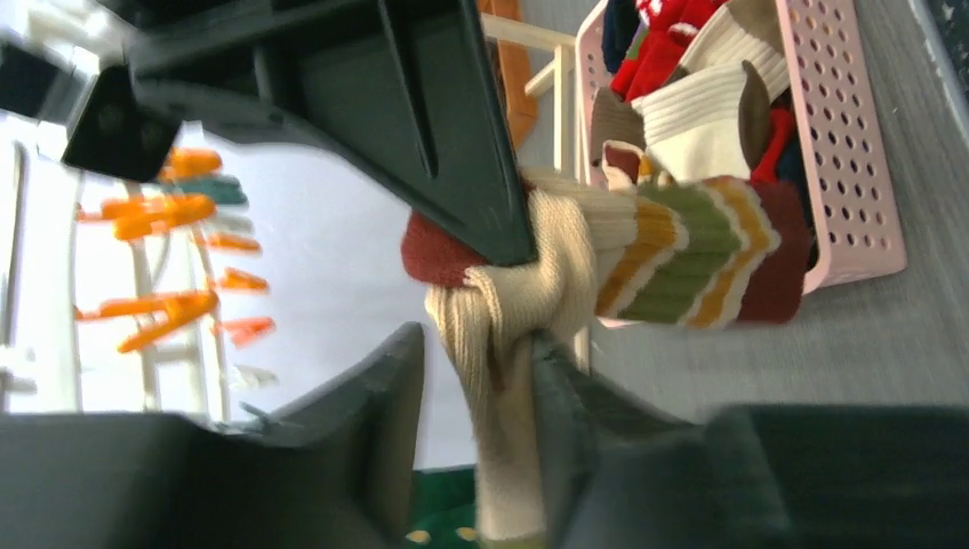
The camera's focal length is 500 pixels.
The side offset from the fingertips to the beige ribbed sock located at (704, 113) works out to 15.1 cm to the right.
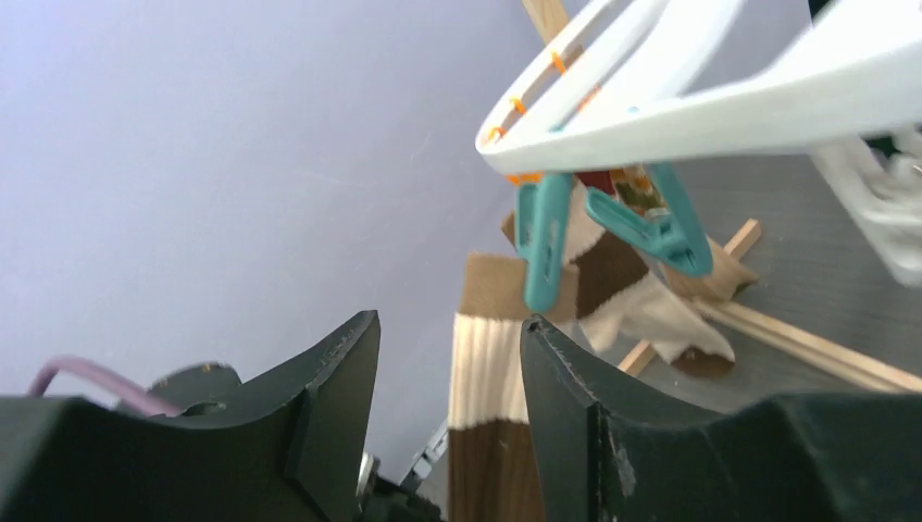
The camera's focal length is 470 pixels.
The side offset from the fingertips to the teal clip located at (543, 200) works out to 3.9 cm to the right.
